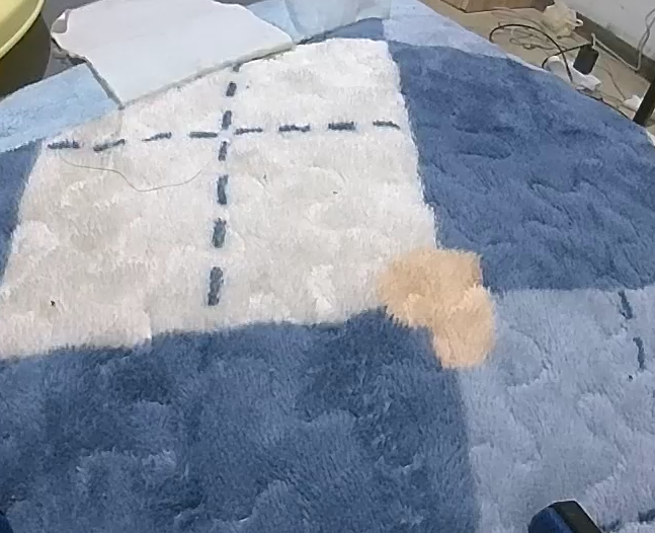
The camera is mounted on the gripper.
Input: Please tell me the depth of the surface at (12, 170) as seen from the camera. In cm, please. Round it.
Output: 16 cm.
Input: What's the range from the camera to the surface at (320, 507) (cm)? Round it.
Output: Approximately 11 cm.
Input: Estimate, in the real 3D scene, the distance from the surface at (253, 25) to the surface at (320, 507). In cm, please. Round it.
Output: 19 cm
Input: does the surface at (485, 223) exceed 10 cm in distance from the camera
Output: yes
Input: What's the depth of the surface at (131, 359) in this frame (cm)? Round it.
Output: Estimated at 13 cm.
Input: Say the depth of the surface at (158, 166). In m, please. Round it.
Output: Around 0.17 m.
